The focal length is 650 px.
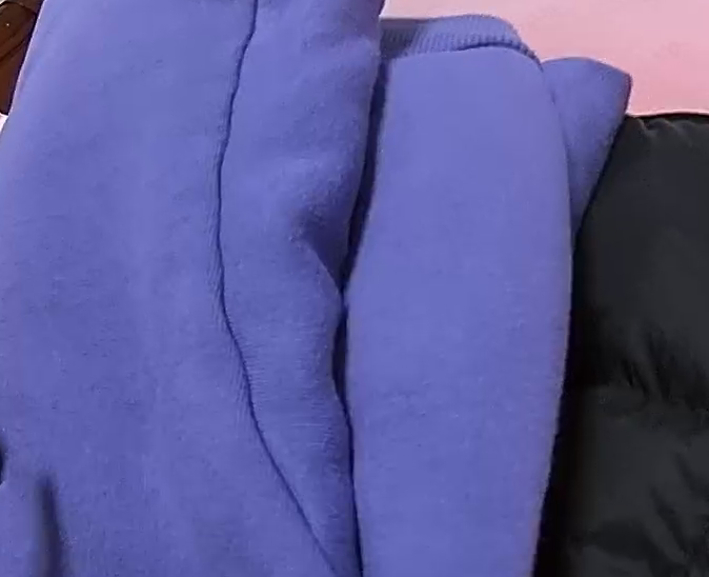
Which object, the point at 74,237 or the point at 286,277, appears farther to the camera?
the point at 74,237

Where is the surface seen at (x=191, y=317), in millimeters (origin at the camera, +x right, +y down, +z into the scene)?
(-29, 5, 112)

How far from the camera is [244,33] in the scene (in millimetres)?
134

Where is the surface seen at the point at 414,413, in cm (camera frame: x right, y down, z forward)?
(0.9, 1.9, 9.9)

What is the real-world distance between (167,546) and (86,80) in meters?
0.11

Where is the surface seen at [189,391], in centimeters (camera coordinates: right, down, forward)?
(-2.8, 1.7, 10.7)

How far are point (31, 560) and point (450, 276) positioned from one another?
102 mm

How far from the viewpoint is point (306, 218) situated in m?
0.11

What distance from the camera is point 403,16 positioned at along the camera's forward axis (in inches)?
28.81

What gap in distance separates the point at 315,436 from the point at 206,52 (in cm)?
8.9

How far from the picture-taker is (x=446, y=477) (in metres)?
0.09

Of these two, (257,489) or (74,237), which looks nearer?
(257,489)

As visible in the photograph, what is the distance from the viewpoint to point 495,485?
0.09 meters

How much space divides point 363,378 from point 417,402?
0.035 ft

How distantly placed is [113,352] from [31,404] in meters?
0.03

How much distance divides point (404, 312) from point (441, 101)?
4.6cm

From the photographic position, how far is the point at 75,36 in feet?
0.51

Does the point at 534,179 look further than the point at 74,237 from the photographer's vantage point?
No

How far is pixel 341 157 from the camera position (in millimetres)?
117

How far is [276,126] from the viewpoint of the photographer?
0.12m

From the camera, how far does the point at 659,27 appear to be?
0.42 metres
